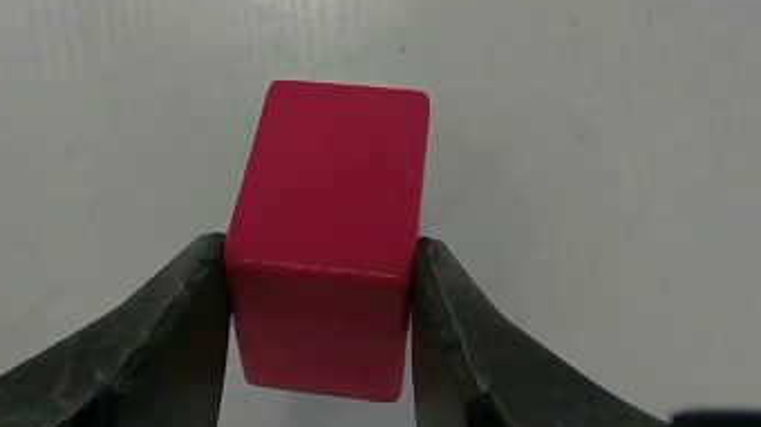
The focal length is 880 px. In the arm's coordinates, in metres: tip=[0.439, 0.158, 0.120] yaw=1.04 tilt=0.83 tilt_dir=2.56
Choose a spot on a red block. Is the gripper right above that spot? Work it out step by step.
Red block: at (321, 242)
Where the gripper would land: (318, 258)
Gap right in the picture ≈ 0.001 m
Gap up in the picture ≈ 0.004 m
Picture right, in the arm's axes = (cos(yaw), sin(yaw)) = (cos(1.04), sin(1.04)) = (0.506, 0.862)
Picture up, in the arm's axes = (-sin(yaw), cos(yaw)) = (-0.862, 0.506)
Move = gap right * picture right + gap up * picture up = 0.001 * (0.506, 0.862) + 0.004 * (-0.862, 0.506) = (-0.003, 0.003) m
Target = tip + move = (0.439, 0.158) + (-0.003, 0.003) = (0.436, 0.161) m
Length of the move = sqrt((-0.003)^2 + 0.003^2) = 0.004 m
Lined up (within 0.02 m)? 0.004 < 0.02, so yes
